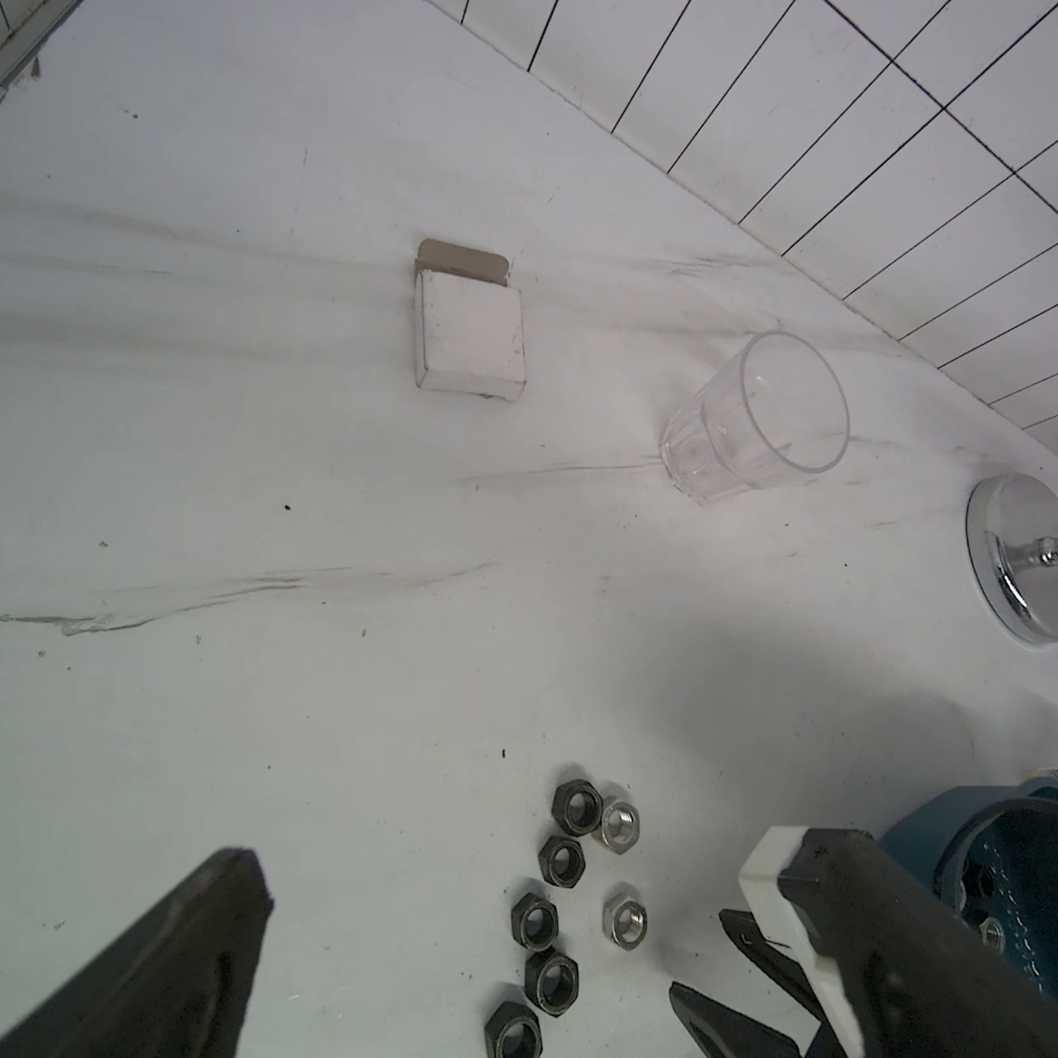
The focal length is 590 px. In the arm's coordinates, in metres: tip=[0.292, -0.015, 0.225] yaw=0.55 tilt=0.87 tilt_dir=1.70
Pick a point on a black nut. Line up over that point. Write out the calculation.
Black nut: pixel (560, 853)
Where the gripper would land: (322, 777)
Error right in the image ~ 0.123 m
Error up in the image ~ -0.038 m
Image right, in the arm's axes = (cos(yaw), sin(yaw)) = (cos(0.55), sin(0.55)) = (0.853, 0.523)
Image up, in the arm's axes = (-sin(yaw), cos(yaw)) = (-0.523, 0.853)
Move = error right * image right + error up * image up = 0.123 * (0.853, 0.523) + (-0.038) * (-0.523, 0.853) = (0.125, 0.032) m
Goal = tip + move = (0.292, -0.015) + (0.125, 0.032) = (0.417, 0.017) m
Distance to move = sqrt(0.125**2 + 0.032**2) = 0.129 m
Lined up to begin with (within 0.02 m)? 0.129 >= 0.02, so no
